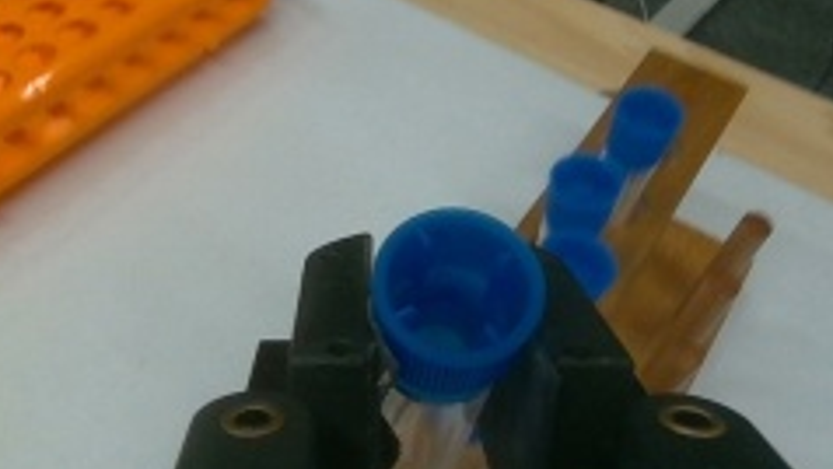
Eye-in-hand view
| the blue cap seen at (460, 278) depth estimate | 85 mm |
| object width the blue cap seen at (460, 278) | 18 mm |
